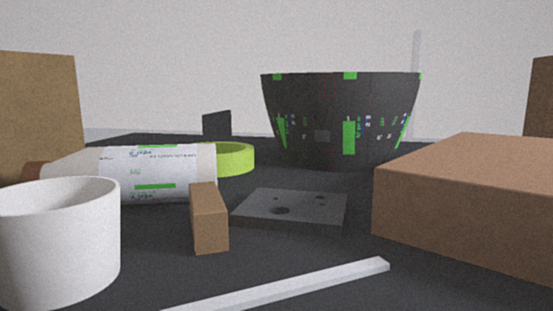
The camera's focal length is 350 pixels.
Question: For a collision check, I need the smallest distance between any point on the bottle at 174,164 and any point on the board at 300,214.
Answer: 26 mm

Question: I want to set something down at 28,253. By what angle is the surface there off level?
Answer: 85°

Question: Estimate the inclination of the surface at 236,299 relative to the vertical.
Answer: 89°

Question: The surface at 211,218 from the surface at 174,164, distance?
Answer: 90 mm

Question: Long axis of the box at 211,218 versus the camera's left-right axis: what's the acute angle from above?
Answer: 74°

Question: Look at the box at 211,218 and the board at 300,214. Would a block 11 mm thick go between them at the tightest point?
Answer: no

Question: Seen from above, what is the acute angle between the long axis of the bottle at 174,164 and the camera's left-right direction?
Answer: 9°

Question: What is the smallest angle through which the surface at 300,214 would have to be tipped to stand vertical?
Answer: 90°

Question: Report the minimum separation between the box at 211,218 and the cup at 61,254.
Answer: 39 mm

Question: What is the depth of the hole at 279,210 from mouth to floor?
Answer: 6 mm

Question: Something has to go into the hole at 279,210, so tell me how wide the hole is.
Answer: 16 mm

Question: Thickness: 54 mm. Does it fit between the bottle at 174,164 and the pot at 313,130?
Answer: yes

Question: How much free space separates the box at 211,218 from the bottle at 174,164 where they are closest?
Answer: 12 mm

